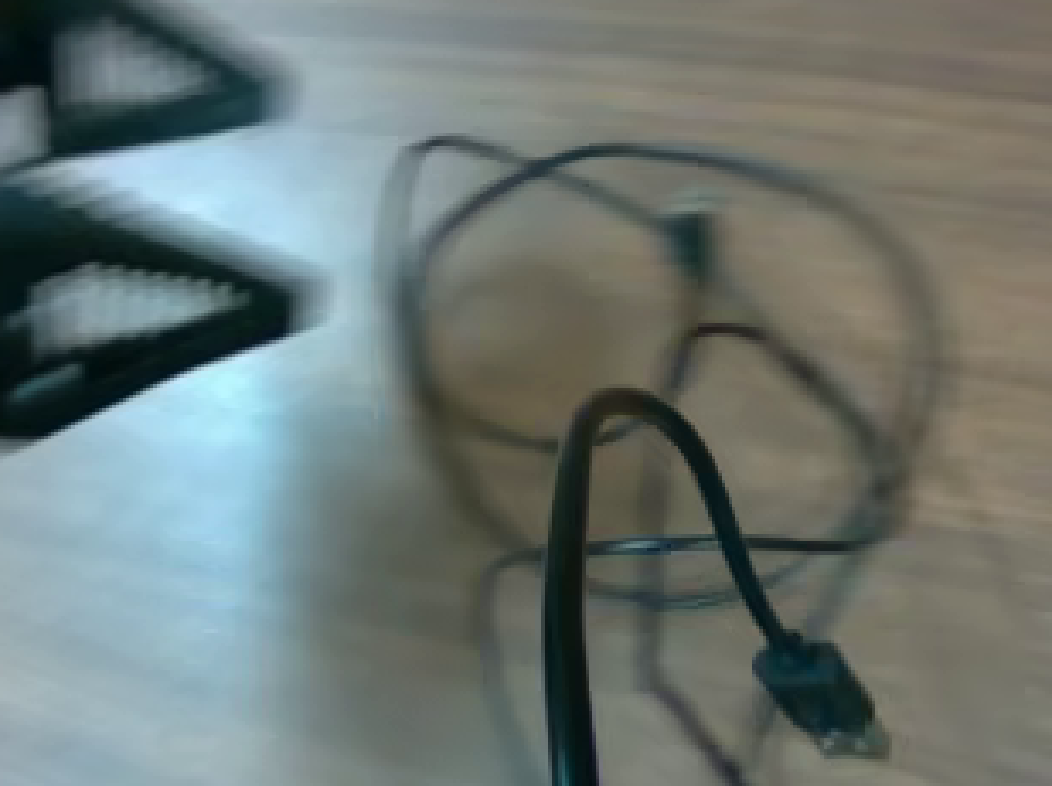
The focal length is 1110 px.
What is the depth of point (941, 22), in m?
0.397
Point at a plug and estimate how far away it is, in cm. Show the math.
Position in the image: (811, 685)
Endpoints: (784, 644), (865, 758)
Apparent span = sqrt((865 - 784)**2 + (758 - 644)**2) = 140 px
Physical span ~ 4.5 cm
Distance = focal length * physical span / apparent span = 1110 * 4.5 / 140 = 35.7 cm
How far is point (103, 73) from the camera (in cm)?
30.6
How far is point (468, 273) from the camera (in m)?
0.426
